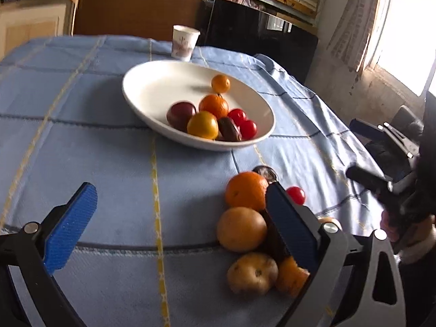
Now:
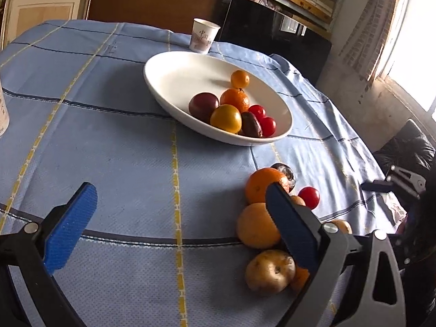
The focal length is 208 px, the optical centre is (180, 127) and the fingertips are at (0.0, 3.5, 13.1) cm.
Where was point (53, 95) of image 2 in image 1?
[38, 113]
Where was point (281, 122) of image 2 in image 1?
[262, 124]
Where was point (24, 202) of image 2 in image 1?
[15, 218]
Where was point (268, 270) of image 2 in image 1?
[248, 273]
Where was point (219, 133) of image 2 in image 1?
[197, 141]
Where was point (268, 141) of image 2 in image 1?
[249, 143]
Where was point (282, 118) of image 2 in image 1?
[263, 120]
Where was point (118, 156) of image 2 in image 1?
[101, 170]
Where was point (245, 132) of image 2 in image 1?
[225, 137]
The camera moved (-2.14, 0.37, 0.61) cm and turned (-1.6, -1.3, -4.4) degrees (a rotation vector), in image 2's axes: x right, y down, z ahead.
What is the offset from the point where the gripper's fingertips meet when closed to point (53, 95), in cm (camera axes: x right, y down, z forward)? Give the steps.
Match in image 1: (38, 113)
Lens distortion: too large to triangulate
Estimated depth ≈ 25.3 cm
Right of the camera ≈ -18.2 cm
Down from the camera ≈ -4.6 cm
Offset = (right, down, depth) - fingertips = (-18.2, -4.6, 25.3) - (0.0, 3.5, 13.1) = (-18.2, -8.1, 12.2) cm
Between the fingers? no
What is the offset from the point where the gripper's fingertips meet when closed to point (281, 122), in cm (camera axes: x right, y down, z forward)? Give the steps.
Match in image 1: (262, 124)
Lens distortion: too large to triangulate
Estimated depth ≈ 31.1 cm
Right of the camera ≈ 16.5 cm
Down from the camera ≈ -0.7 cm
Offset = (right, down, depth) - fingertips = (16.5, -0.7, 31.1) - (0.0, 3.5, 13.1) = (16.5, -4.2, 18.0) cm
Between the fingers? no
